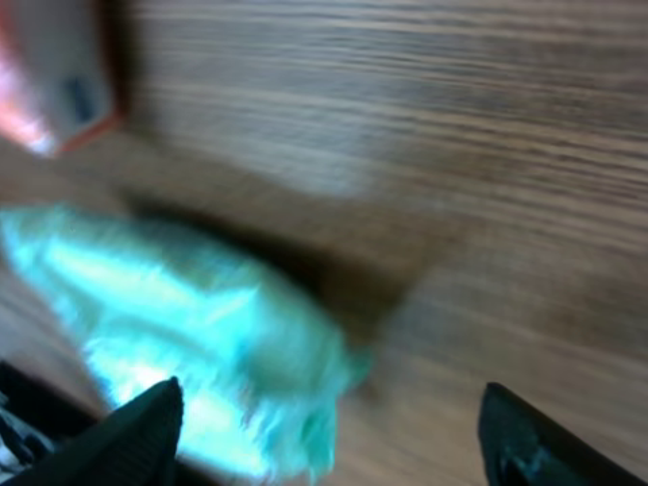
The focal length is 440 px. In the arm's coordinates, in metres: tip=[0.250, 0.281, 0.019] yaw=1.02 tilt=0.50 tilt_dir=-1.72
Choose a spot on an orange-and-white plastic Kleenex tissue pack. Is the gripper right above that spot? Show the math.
Orange-and-white plastic Kleenex tissue pack: pixel (3, 56)
Spot straight below the gripper: (382, 312)
Gap right in the picture ≈ -0.083 m
Gap up in the picture ≈ 0.061 m
Picture right, in the arm's axes = (cos(yaw), sin(yaw)) = (cos(1.02), sin(1.02)) = (0.523, 0.852)
Picture up, in the arm's axes = (-sin(yaw), cos(yaw)) = (-0.852, 0.523)
Move = gap right × picture right + gap up × picture up = -0.083 × (0.523, 0.852) + 0.061 × (-0.852, 0.523) = (-0.095, -0.039) m
Goal = tip + move = (0.250, 0.281) + (-0.095, -0.039) = (0.155, 0.242) m
Length of the move = √((-0.095)² + (-0.039)²) = 0.103 m
Lined up (within 0.02 m)? 0.103 ≥ 0.02, so no
